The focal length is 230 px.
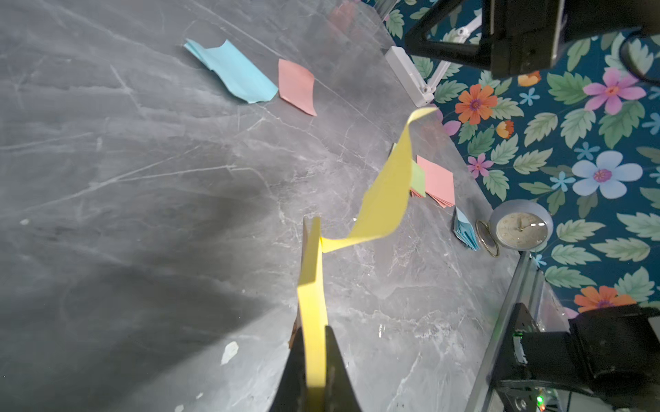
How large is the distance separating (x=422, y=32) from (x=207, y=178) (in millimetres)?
207

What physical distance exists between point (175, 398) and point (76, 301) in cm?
7.5

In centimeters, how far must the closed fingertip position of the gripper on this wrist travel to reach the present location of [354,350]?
13.6

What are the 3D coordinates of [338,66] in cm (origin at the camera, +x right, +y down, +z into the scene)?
(3.4, -23.1, 40.1)

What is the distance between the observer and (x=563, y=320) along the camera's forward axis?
20.43 inches

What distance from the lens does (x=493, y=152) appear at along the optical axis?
0.582 metres

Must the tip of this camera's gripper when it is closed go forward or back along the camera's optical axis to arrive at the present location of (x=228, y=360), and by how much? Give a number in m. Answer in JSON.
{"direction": "forward", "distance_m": 0.059}

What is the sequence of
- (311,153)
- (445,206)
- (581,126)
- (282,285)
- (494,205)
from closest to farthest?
(282,285) < (311,153) < (445,206) < (581,126) < (494,205)

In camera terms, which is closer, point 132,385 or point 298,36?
point 132,385

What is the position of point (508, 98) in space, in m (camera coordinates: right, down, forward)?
(0.442, -0.238, 0.537)

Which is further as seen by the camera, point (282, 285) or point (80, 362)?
point (282, 285)

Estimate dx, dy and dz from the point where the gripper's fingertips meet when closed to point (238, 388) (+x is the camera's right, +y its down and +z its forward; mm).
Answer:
(-53, 62, 56)

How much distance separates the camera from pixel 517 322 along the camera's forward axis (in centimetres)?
37.8

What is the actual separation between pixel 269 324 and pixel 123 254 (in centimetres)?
10.7

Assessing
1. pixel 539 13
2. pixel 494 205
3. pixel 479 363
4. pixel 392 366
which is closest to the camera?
pixel 539 13

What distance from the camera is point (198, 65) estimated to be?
0.236 metres

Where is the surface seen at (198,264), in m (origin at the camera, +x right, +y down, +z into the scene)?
(-0.087, 0.038, 0.167)

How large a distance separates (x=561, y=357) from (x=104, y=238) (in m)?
0.494

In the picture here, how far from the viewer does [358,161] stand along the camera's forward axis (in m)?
0.324

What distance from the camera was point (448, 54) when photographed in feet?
0.562

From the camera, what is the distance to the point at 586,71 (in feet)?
1.472

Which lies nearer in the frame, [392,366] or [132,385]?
[132,385]

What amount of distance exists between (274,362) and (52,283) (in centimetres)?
13.8

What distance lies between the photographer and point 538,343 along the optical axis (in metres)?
0.319

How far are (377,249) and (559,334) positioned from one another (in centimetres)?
28.3

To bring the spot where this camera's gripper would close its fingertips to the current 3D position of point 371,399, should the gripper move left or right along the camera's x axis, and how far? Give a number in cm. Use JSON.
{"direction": "right", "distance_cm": 4.5}

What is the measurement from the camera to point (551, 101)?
1.605ft
